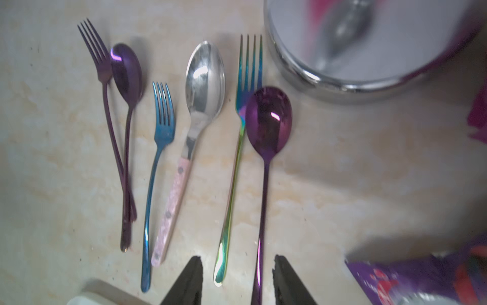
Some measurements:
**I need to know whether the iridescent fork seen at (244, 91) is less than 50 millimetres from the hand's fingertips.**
No

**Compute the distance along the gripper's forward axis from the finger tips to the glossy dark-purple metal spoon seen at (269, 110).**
74 millimetres

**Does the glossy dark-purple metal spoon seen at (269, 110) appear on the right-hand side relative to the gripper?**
Yes

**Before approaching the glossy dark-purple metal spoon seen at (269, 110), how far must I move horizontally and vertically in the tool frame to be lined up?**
Right by 17 millimetres, up by 57 millimetres

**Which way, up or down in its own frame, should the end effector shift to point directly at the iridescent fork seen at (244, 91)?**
Up

